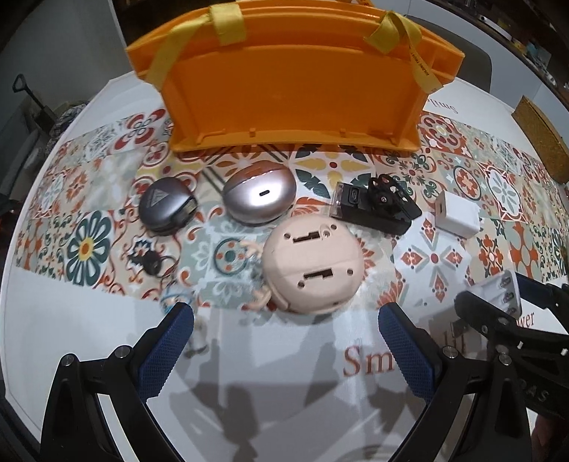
**Question:** camera to the beige round case at x=313, y=263 distance pls
Measure in inches.
**Answer:** 5.6

**Question:** whats closer to the camera point x=356, y=58 or point x=398, y=318
**Answer:** point x=398, y=318

**Question:** distance from point x=356, y=58 to the beige round case at x=313, y=263 (inches)?
**Answer:** 6.3

**Question:** For this image, determine the depth of point x=374, y=252. Measure in inches.
**Answer:** 7.2

**Question:** What's the distance from my viewpoint to point x=180, y=60 (inches)?
**Answer:** 5.0

**Question:** I'm wondering how far point x=398, y=318 is from point x=374, y=252. Measure in inches.
**Answer:** 3.9

**Question:** In three-dimensional space, how far apart are point x=339, y=283 and point x=180, y=60 (inches)?
**Answer:** 8.0

**Question:** Calculate the distance from point x=359, y=398 to point x=249, y=351. Measure in inches.
**Answer:** 3.7

